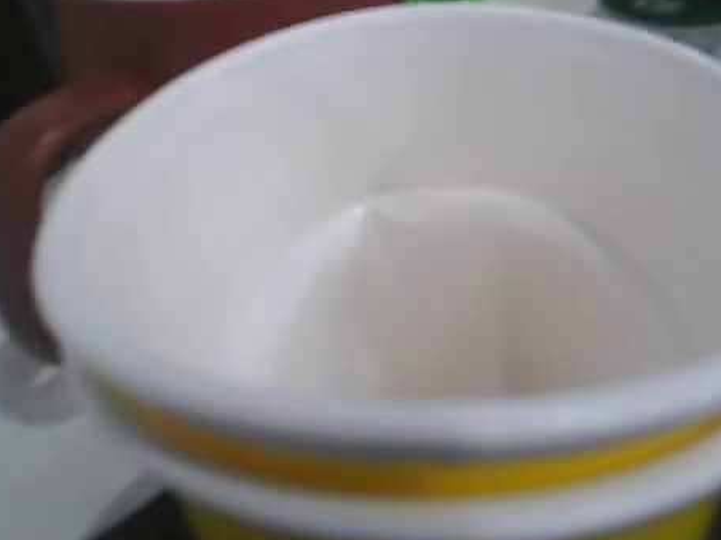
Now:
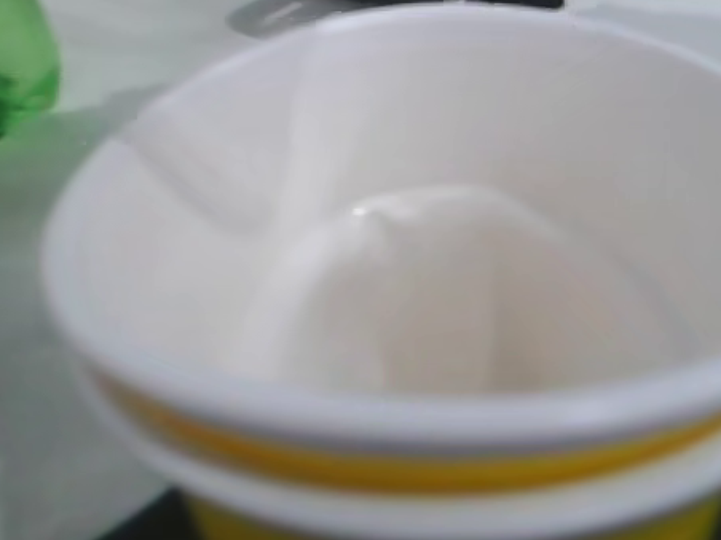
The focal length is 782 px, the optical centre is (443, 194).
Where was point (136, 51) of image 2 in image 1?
out of view
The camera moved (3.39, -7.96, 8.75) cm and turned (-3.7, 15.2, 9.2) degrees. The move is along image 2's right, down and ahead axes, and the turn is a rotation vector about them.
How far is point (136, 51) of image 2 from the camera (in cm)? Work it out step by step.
Match in image 1: out of view, so can't triangulate
Estimated depth ≈ 29.4 cm
